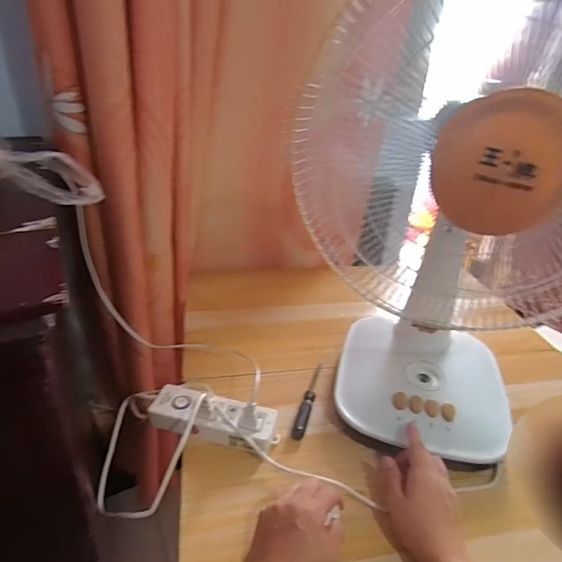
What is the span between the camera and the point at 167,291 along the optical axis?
2.496ft

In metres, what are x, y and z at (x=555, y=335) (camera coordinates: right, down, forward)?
(1.248, 0.248, 1.840)

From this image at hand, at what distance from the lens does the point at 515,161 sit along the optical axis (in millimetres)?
375

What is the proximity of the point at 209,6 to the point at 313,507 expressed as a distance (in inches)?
28.78

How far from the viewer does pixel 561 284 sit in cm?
51.1

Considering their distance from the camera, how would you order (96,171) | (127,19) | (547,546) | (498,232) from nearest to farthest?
1. (498,232)
2. (547,546)
3. (127,19)
4. (96,171)

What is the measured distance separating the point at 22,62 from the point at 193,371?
616mm

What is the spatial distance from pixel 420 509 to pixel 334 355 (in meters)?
0.29

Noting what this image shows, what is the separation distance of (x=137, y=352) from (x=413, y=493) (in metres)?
0.53

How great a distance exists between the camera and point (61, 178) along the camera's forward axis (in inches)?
18.46

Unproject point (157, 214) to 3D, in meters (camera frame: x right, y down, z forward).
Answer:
(-0.207, -0.112, 0.677)

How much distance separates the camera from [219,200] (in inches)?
36.75

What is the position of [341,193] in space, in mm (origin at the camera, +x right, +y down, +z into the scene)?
(134, -195, 902)

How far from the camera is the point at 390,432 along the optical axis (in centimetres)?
52.8

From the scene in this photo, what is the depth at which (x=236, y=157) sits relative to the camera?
2.996ft

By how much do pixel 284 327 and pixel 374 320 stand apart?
7.21 inches

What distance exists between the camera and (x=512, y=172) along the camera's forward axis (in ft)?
1.25

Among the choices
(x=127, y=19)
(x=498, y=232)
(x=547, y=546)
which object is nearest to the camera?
(x=498, y=232)

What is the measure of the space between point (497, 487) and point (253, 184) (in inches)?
29.17

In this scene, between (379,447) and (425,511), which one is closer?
(425,511)

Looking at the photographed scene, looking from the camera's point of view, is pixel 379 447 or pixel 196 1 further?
pixel 196 1

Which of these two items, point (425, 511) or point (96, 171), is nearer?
point (425, 511)

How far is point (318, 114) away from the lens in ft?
2.79
